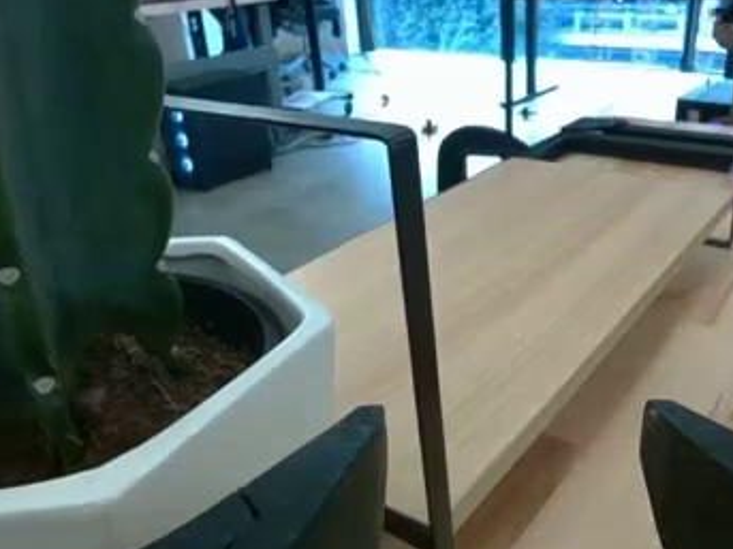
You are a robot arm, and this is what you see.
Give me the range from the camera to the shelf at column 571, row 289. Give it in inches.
The depth is 15.0 inches.
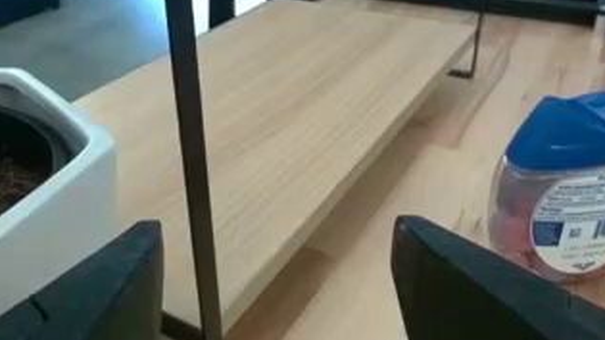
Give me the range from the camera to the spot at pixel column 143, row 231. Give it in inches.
The depth is 3.8 inches.
